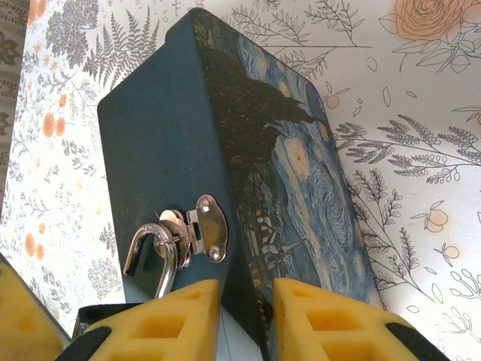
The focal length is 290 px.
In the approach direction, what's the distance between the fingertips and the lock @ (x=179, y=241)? 0.7 in.
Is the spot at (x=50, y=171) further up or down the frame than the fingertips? Up.
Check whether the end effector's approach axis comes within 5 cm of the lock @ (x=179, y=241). Yep.
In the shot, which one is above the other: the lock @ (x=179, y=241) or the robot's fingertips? The lock @ (x=179, y=241).
